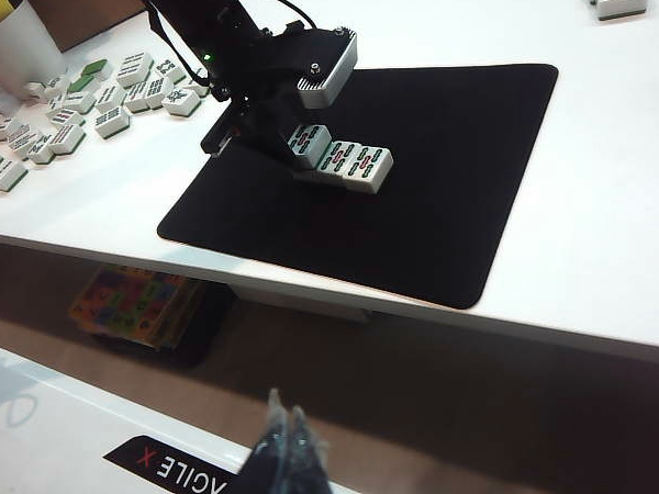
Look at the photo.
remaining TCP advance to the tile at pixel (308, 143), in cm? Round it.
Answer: 40
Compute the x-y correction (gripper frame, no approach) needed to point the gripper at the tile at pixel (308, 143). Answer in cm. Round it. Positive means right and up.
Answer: [-3, -10]
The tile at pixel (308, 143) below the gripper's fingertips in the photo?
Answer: no
